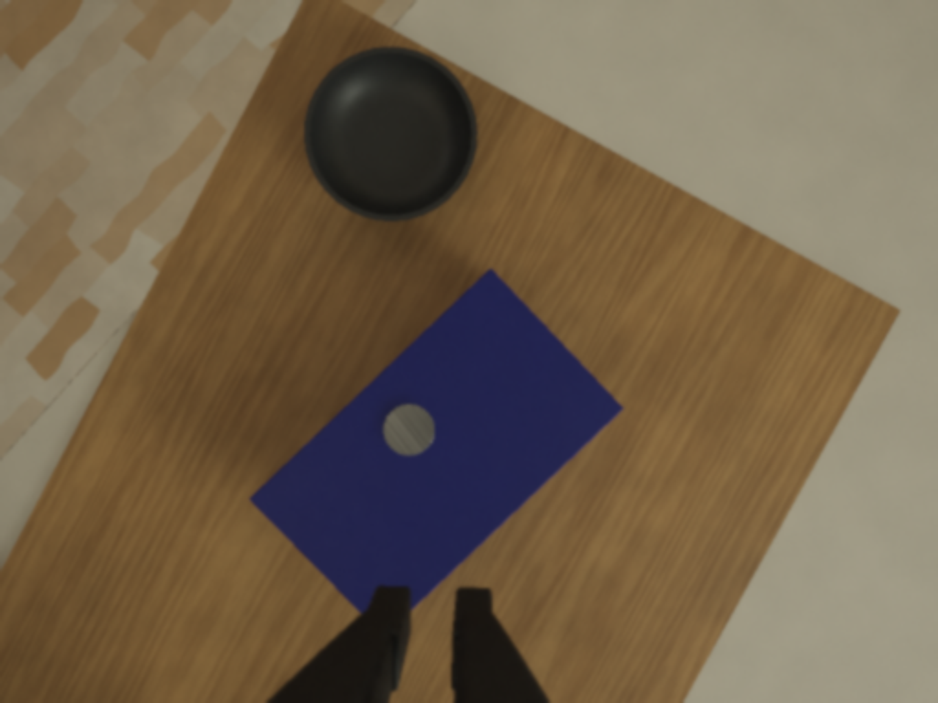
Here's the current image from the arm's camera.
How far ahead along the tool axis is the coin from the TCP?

0.141 meters ahead.

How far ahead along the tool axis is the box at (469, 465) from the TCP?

0.144 meters ahead.

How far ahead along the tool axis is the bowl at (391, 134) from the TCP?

0.177 meters ahead.

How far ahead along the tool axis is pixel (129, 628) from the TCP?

0.174 meters ahead.

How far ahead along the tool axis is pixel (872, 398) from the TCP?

0.190 meters ahead.

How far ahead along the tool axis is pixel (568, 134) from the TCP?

0.184 meters ahead.

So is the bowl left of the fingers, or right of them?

Left, that's it.

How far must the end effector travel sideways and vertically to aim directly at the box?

Roughly 0.006 meters to the right and 0.001 meters up.

